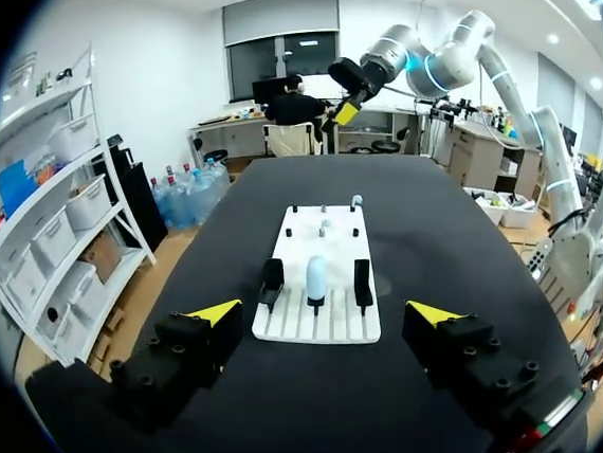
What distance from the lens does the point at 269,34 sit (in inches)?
84.83

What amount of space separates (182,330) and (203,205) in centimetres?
179.7

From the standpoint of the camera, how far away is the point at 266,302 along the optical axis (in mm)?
261

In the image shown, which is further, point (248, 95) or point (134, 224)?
point (248, 95)

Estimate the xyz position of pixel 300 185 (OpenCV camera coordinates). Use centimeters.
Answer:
(-0.2, -10.8, 58.4)

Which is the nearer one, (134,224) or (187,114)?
(134,224)

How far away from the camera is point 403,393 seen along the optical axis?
16.9 centimetres

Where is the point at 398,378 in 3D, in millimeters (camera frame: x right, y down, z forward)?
(101, 168, 186)

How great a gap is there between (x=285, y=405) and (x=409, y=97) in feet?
10.16

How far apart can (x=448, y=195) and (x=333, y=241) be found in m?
0.36

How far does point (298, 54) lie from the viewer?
2.35 metres

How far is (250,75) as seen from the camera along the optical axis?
8.476 ft

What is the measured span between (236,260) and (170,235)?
173.9cm

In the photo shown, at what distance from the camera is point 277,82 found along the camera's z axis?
7.282 feet

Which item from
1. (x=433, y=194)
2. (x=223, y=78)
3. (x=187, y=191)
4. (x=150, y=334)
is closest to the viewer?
(x=150, y=334)

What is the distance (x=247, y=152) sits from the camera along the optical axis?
3.02 meters

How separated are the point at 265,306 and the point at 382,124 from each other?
276.9cm

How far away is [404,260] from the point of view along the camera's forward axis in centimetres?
33.3

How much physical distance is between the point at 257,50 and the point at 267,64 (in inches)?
10.92

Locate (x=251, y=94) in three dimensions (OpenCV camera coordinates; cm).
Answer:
(-76.2, -187.3, 274.4)

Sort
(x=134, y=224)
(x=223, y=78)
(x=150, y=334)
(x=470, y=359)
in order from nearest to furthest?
(x=470, y=359) → (x=150, y=334) → (x=134, y=224) → (x=223, y=78)

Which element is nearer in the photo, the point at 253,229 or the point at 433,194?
the point at 253,229

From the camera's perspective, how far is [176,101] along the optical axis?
1.99m
